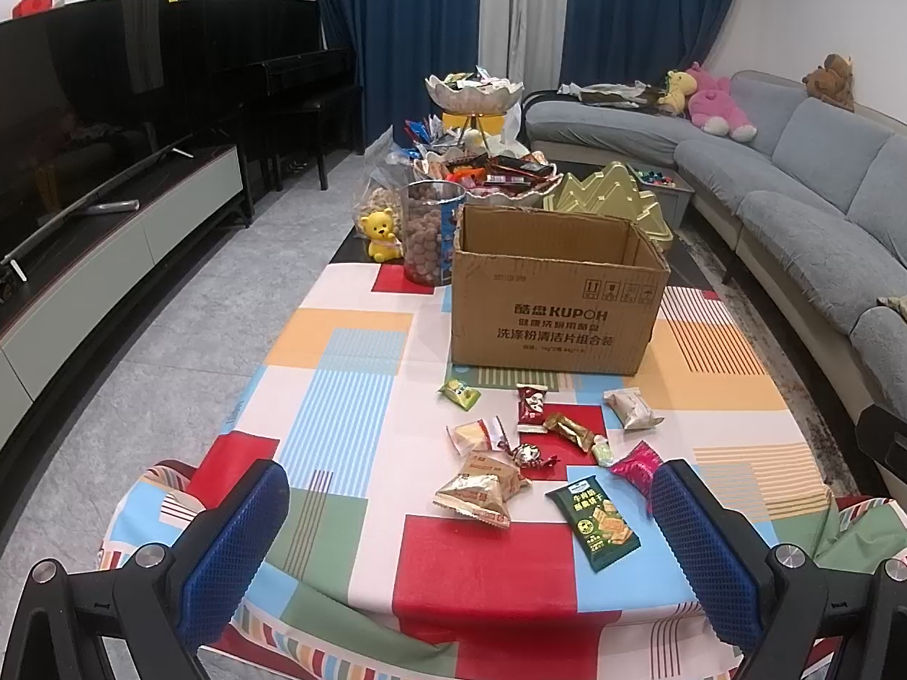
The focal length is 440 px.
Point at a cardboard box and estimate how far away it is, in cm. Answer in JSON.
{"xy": [548, 291], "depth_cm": 45.6}
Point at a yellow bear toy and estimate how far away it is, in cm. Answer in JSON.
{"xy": [385, 248], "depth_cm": 72.0}
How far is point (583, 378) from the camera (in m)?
0.525
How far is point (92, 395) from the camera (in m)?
0.957
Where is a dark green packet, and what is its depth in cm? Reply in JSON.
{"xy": [601, 528], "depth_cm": 35.6}
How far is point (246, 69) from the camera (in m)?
1.405
